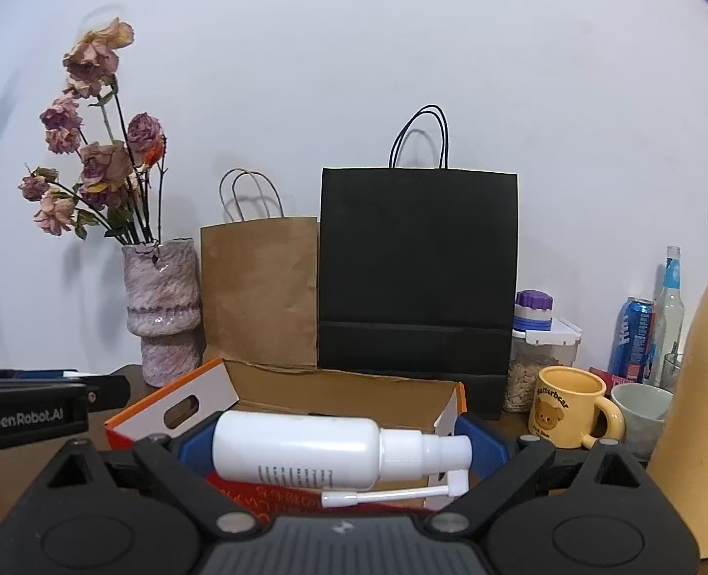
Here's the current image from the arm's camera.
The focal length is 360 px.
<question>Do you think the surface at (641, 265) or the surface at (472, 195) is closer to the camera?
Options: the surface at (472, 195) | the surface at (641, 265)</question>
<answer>the surface at (472, 195)</answer>
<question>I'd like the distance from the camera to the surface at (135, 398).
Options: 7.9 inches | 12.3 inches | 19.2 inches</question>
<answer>19.2 inches</answer>
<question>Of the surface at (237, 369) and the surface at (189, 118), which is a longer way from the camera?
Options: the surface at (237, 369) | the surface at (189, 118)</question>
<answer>the surface at (189, 118)</answer>
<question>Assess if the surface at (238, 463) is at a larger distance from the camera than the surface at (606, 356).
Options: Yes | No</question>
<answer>No</answer>
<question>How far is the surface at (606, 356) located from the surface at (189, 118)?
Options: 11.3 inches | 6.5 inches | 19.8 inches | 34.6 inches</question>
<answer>34.6 inches</answer>
